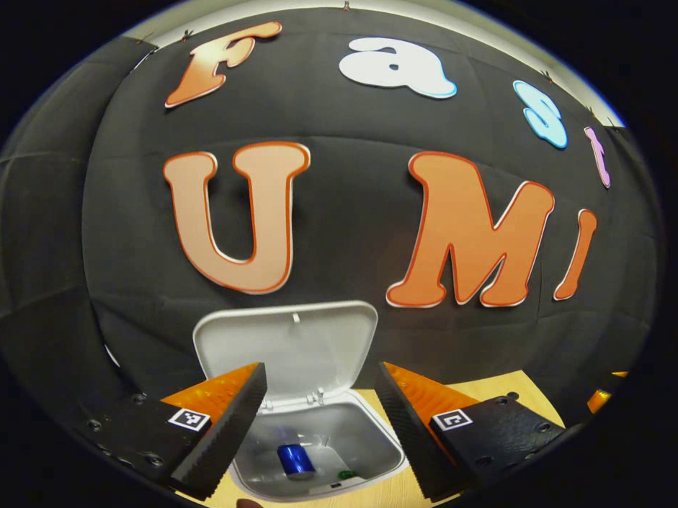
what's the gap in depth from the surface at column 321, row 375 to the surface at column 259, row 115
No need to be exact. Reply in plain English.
The surface at column 259, row 115 sits deeper in the scene than the surface at column 321, row 375, by 2 inches.
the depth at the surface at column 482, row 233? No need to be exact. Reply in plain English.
The camera is separated from the surface at column 482, row 233 by 14 inches.
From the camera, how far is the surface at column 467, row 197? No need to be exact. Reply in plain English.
The distance from the camera to the surface at column 467, row 197 is 13 inches.
